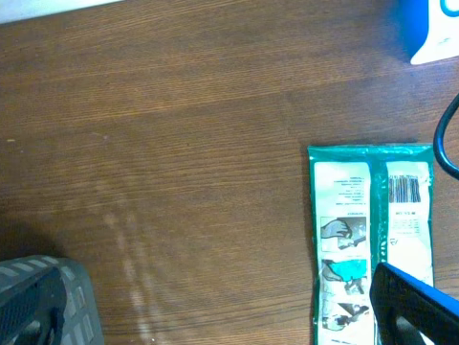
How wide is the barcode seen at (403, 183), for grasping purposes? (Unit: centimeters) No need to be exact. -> about 3 cm
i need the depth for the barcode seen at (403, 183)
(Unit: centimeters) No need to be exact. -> about 35 cm
